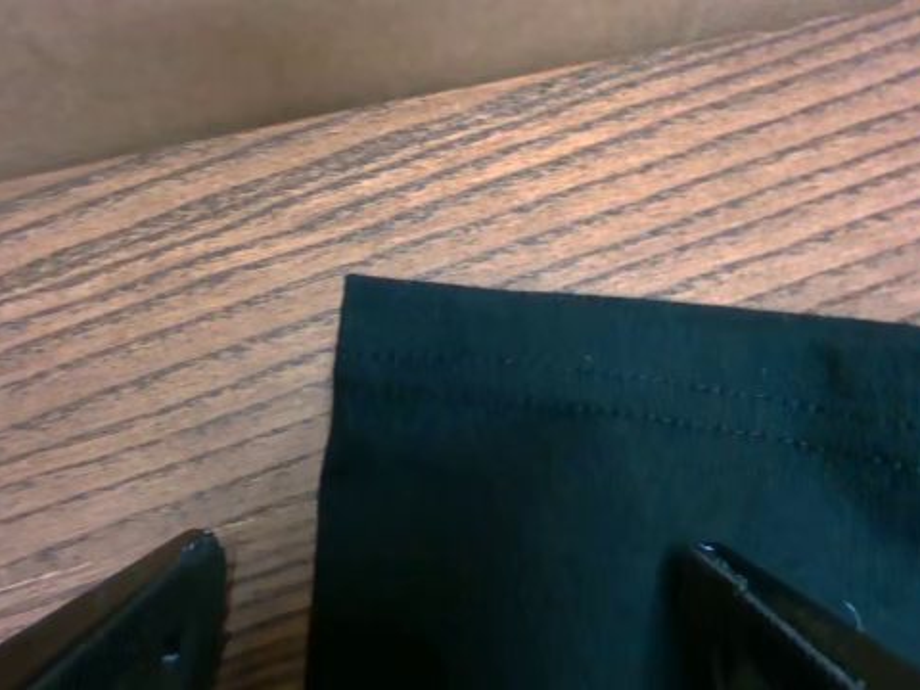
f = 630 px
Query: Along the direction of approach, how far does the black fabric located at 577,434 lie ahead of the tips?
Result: About 0.8 inches.
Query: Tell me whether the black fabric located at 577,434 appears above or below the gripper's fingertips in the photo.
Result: Above.
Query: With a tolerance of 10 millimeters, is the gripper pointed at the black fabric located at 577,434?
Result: No
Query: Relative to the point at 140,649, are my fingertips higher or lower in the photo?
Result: Higher.
